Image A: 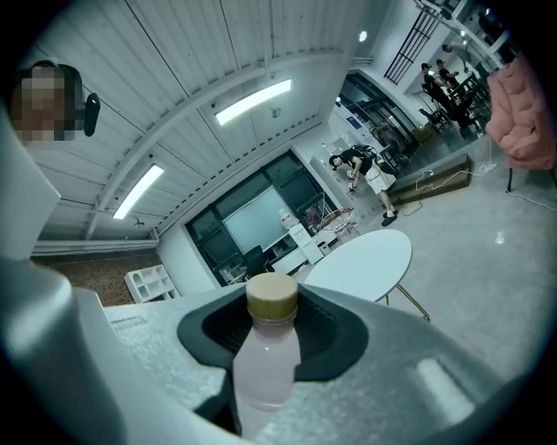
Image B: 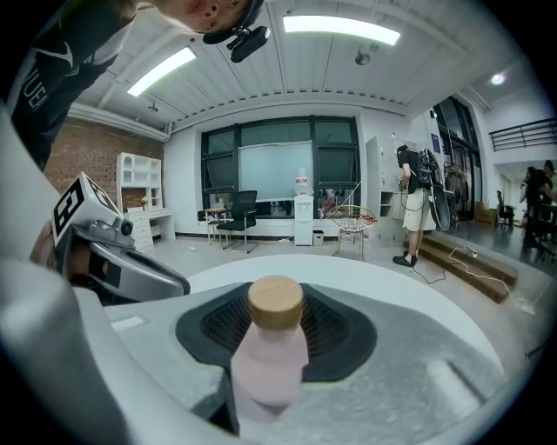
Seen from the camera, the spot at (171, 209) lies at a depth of 2.77 m.
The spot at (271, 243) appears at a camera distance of 2.36 m.
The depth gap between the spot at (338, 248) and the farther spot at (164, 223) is 0.64 m.
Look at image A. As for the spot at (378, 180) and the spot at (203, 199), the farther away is the spot at (203, 199).
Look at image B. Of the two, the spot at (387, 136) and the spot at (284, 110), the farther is the spot at (284, 110).
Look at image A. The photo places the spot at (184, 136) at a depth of 1.57 m.
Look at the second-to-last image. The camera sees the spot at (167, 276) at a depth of 2.60 m.
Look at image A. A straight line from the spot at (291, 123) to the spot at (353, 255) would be 3.43 m long.
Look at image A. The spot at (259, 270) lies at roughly 2.52 m from the camera.
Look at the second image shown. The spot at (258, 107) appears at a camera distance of 2.14 m.
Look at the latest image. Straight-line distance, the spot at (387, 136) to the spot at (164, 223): 4.88 m.
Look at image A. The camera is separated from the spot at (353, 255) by 0.63 m.
